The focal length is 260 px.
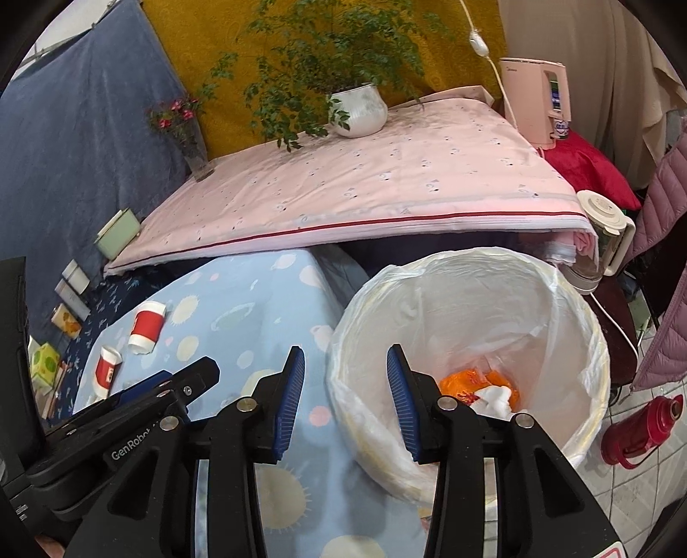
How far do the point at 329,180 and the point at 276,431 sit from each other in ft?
1.503

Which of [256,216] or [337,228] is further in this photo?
[256,216]

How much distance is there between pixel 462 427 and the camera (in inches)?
2.54

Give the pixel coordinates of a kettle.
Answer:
(602, 231)

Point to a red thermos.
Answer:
(644, 429)

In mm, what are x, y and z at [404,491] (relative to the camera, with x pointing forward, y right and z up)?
(135, 39, -134)

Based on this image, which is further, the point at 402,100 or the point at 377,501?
the point at 402,100

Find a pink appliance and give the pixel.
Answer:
(536,98)

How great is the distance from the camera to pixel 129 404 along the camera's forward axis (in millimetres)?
73

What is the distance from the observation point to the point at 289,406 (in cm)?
8.7

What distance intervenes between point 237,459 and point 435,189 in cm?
36.7

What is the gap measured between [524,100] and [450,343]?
598mm

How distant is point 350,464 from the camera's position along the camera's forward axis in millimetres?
173

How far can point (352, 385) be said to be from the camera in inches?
8.07

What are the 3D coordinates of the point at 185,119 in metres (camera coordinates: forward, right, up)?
(0.763, -0.643, 0.682)

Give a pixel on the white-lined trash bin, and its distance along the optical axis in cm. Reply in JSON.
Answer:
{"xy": [557, 300], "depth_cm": 19.9}

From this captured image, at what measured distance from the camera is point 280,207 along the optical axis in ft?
1.430

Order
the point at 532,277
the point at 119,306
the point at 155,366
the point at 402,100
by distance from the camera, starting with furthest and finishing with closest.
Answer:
the point at 402,100, the point at 119,306, the point at 155,366, the point at 532,277

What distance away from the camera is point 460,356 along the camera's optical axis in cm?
37.9

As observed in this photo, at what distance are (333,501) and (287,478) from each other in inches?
1.74

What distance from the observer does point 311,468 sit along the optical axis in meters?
0.177
